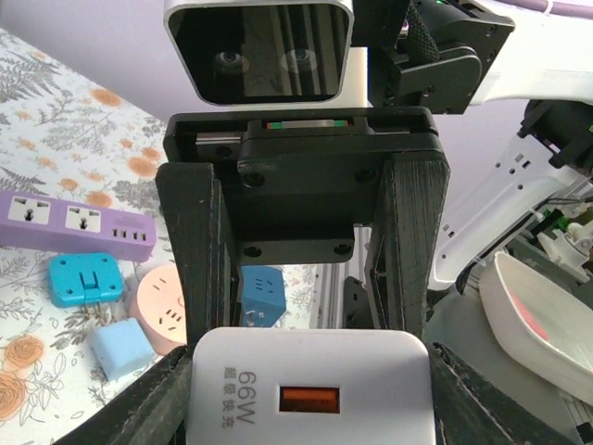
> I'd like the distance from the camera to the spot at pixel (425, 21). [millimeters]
~210 mm.
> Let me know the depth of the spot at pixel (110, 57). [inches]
~28 in.
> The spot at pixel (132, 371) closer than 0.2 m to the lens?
No.
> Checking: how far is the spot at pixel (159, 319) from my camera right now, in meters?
~0.40 m.
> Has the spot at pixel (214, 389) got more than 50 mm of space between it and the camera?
Yes.
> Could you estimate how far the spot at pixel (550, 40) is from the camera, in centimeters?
~25 cm.
